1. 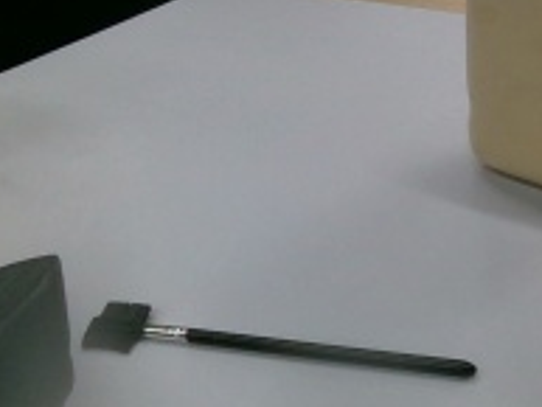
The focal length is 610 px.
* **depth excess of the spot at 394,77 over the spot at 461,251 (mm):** 163
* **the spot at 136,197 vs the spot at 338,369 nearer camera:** spot at 338,369
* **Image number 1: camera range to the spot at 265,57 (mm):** 506
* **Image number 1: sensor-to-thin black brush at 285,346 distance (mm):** 234
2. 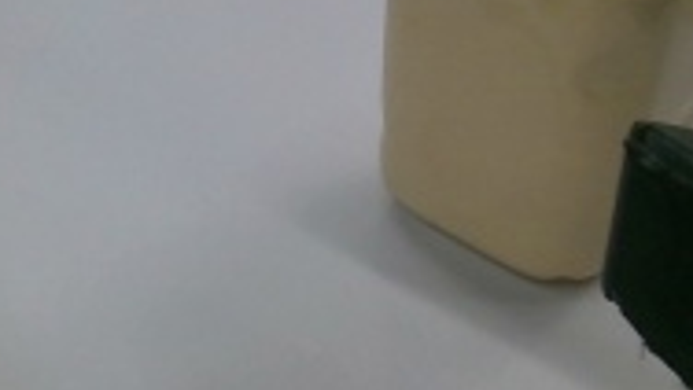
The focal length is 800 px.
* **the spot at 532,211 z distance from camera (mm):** 255
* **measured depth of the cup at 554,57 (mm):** 222
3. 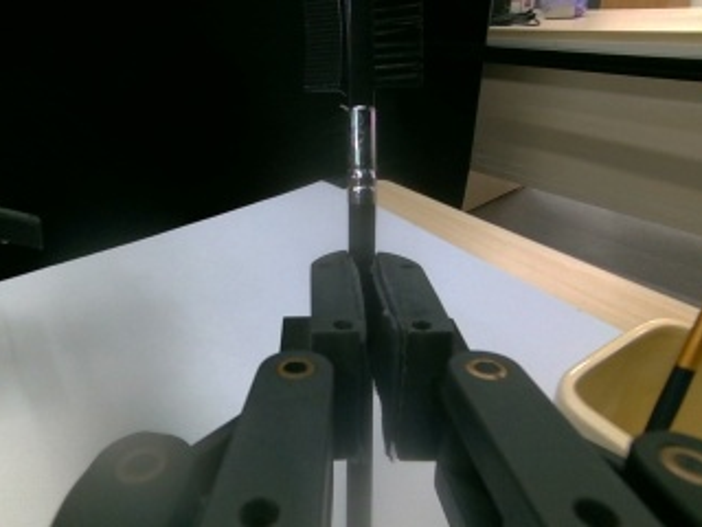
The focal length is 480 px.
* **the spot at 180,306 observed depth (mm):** 430
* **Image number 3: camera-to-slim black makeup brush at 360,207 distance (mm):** 89
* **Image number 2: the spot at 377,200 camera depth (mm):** 309
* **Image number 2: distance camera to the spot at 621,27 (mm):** 213
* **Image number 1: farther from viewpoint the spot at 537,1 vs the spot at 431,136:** spot at 431,136
